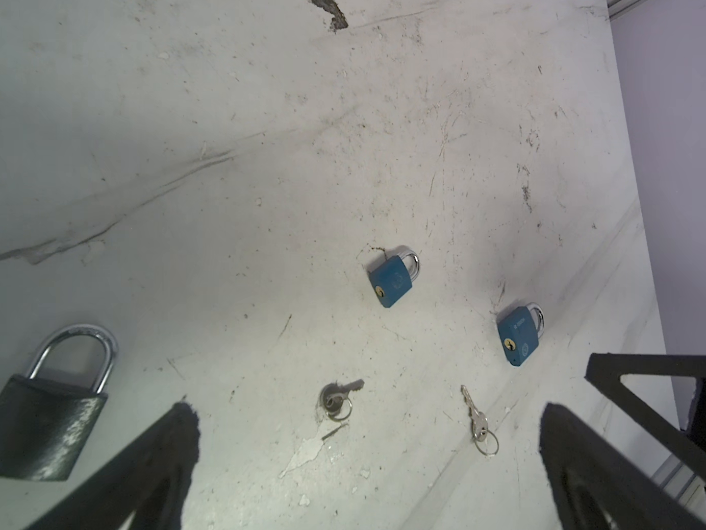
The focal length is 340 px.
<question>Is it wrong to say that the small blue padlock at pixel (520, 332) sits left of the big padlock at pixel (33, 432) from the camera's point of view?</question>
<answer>yes</answer>
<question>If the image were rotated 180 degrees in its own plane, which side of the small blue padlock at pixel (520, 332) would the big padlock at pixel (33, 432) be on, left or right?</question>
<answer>right</answer>
